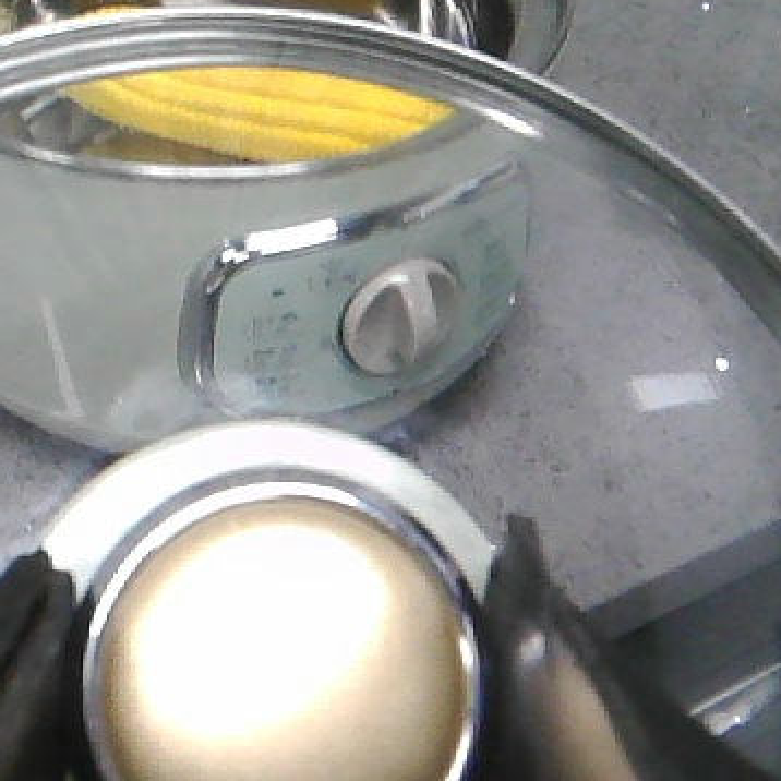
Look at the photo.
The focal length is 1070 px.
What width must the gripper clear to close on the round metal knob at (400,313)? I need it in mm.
About 41 mm.
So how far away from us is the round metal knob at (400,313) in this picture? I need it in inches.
About 12.9 in.
